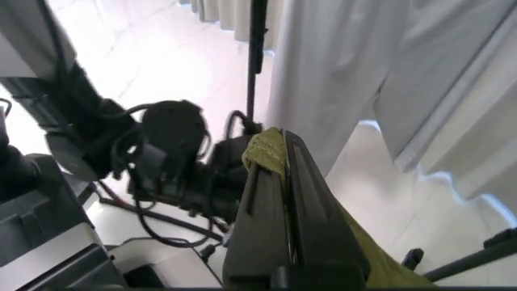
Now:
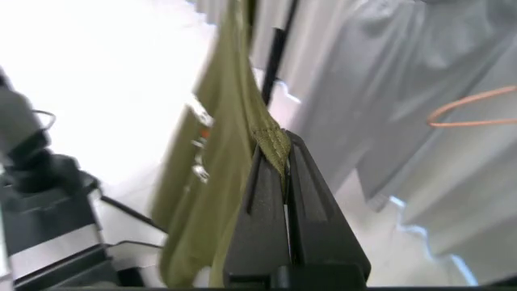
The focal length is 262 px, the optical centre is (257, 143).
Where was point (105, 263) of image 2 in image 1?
[105, 263]
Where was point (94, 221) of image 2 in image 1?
[85, 220]
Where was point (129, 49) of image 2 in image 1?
[103, 43]
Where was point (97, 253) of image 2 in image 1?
[94, 254]
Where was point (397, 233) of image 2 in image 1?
[420, 183]
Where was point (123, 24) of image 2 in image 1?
[91, 19]
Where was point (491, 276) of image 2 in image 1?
out of view
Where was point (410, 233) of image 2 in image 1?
[434, 180]
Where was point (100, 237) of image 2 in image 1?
[95, 235]
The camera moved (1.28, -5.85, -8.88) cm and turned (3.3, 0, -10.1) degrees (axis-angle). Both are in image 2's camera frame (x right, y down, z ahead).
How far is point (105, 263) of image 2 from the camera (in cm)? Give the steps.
In image 1: (105, 263)
Lens distortion: small
Corrected for the turn = (105, 263) rotated by (-3.3, 0, 10.1) degrees = (81, 252)
Parallax in x = 81 - 105 = -24 px
Pixels from centre = 81 - 257 = -176 px
Depth = (focal length * move right - pixels from centre * move ahead) / parallax = (262 * 1.28 - (-176) * (-8.88)) / (-24) = (335.36 - 1562.88) / (-24) = -1227.52 / (-24) = 51.1 cm
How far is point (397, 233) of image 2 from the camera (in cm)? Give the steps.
In image 1: (420, 183)
Lens distortion: small
Corrected for the turn = (420, 183) rotated by (-3.3, 0, 10.1) degrees = (411, 227)
Parallax in x = 411 - 397 = 14 px
Pixels from centre = 411 - 257 = 154 px
Depth = (focal length * move right - pixels from centre * move ahead) / parallax = (262 * 1.28 - 154 * (-8.88)) / 14 = (335.36 - (-1367.52)) / 14 = 1702.88 / 14 = 121.6 cm
